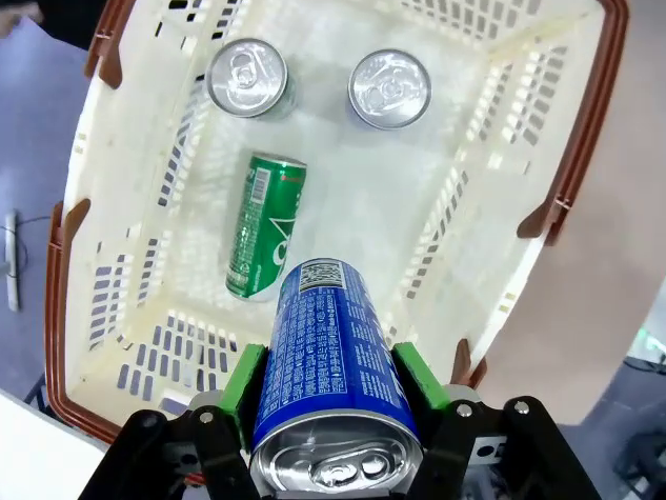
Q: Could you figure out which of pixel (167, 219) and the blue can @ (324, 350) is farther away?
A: pixel (167, 219)
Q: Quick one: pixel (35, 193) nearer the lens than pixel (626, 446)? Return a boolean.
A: true
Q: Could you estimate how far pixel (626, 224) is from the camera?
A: approx. 369 millimeters
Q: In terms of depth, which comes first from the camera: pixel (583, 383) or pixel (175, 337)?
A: pixel (175, 337)
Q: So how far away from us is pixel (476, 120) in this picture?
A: approx. 319 millimeters
